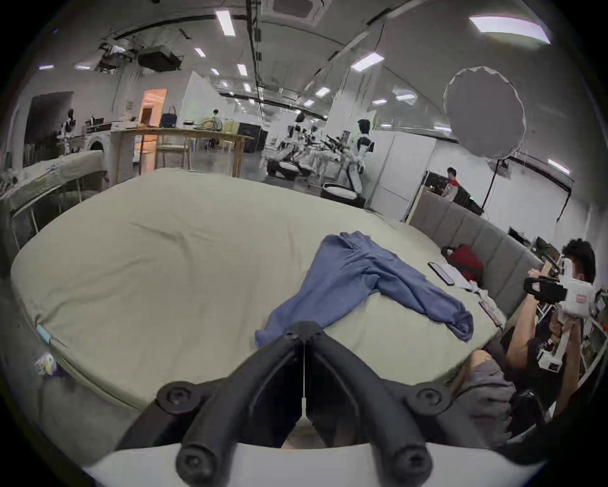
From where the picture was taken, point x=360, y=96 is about 4.53 m away.
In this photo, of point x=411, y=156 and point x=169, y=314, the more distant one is point x=411, y=156.
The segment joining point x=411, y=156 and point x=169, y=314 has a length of 3.59 m.
